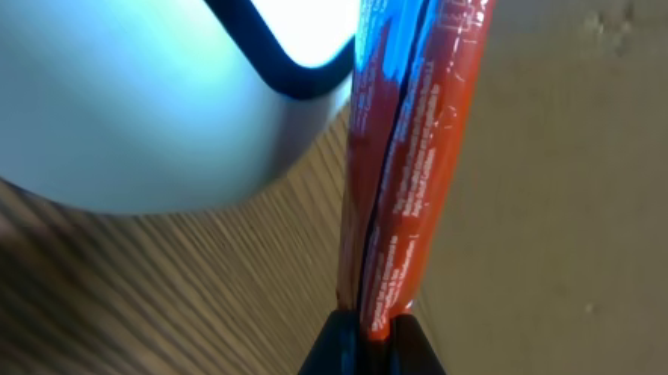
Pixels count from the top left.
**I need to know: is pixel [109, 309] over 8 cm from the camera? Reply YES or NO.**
YES

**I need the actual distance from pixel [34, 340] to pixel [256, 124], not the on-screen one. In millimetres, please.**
78 mm

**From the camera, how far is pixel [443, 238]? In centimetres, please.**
31.2 cm

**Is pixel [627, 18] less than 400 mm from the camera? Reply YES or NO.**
YES

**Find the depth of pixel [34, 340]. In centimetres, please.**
11.9 cm

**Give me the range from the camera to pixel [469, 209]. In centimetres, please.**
28.4 cm

